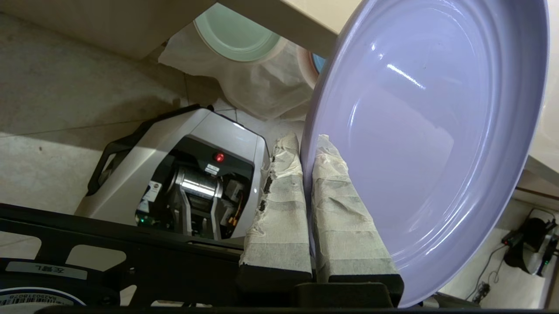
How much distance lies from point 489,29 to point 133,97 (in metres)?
0.999

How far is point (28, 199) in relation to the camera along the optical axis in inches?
34.18

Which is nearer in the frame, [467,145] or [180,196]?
[467,145]

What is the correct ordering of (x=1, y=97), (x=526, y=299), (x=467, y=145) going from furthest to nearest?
(x=526, y=299) → (x=1, y=97) → (x=467, y=145)

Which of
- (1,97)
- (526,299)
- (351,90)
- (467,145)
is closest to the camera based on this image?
(351,90)

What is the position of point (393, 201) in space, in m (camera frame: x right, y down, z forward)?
(0.071, 0.025, 0.181)

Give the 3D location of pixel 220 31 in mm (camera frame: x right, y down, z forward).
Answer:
(-122, -262, 567)

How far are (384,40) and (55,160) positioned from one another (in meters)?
1.051

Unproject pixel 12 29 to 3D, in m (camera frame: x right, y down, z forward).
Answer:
(-0.727, -0.358, 0.767)

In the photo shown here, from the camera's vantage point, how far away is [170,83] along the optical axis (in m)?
0.990

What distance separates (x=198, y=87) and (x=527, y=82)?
1001 millimetres

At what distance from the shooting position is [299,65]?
2.225 ft

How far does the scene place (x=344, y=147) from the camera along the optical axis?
15.5cm

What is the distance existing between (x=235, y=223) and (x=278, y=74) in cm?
55.6

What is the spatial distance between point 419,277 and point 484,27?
0.154m

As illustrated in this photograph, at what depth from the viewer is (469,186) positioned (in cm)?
19.6

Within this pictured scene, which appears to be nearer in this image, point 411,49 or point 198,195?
point 411,49

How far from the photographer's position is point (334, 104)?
0.471 feet

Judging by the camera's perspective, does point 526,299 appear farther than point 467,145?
Yes

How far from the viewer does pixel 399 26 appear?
144 mm

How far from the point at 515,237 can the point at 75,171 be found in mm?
3682

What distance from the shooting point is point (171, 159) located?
2.742 ft

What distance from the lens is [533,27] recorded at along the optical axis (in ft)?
0.510
